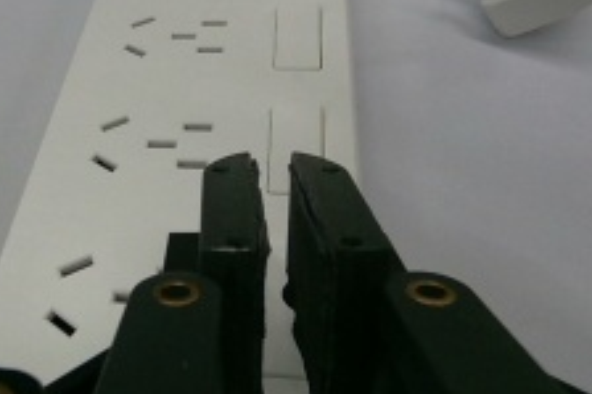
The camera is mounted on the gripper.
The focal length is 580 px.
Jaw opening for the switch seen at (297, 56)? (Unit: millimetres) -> roughly 14mm
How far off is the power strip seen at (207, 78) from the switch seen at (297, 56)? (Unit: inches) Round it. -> roughly 1in
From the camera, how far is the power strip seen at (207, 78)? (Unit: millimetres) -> roughly 167mm
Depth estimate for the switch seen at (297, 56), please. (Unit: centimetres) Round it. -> roughly 17cm
